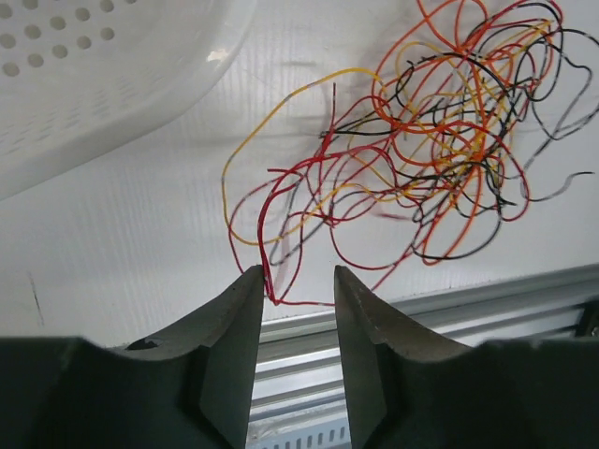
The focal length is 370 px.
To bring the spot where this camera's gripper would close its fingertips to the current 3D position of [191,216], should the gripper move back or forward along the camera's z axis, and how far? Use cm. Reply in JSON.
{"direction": "forward", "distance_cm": 8.2}

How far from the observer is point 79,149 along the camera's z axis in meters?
0.122

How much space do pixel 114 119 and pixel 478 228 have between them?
0.927 ft

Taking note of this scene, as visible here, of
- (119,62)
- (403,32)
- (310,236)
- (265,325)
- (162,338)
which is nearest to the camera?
(162,338)

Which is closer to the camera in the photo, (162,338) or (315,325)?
(162,338)

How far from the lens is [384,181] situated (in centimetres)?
26.1

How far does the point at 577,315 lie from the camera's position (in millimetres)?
403

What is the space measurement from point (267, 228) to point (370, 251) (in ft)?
0.278

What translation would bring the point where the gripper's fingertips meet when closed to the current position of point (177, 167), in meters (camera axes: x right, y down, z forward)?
(-0.072, -0.054, 0.068)

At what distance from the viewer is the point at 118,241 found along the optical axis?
225 mm

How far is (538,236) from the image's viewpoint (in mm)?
332

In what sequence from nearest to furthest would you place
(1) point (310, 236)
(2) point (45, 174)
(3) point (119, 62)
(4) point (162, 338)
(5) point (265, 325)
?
(4) point (162, 338)
(2) point (45, 174)
(3) point (119, 62)
(1) point (310, 236)
(5) point (265, 325)

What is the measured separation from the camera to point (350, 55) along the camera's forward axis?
0.719 ft

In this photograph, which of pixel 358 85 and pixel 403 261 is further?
pixel 403 261

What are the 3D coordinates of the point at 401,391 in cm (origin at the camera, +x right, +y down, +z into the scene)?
(1.4, 2.3, 5.2)

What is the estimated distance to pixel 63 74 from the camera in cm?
18.0

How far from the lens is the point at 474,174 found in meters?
0.276

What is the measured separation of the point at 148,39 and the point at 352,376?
18.7 cm

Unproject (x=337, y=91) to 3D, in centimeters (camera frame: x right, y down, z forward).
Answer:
(2.2, -8.6, 22.5)

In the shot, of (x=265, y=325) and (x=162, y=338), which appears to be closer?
(x=162, y=338)

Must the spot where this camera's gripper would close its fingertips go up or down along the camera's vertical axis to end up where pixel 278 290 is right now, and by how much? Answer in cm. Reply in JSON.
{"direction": "down", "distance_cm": 2.8}

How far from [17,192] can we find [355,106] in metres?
0.182

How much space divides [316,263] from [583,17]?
9.97 inches

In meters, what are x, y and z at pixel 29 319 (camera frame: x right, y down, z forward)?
(-0.172, 0.056, 0.230)

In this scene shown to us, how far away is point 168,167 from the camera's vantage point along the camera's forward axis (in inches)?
8.50

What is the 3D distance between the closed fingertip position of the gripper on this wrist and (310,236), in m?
0.114

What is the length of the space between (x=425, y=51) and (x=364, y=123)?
5.8 centimetres
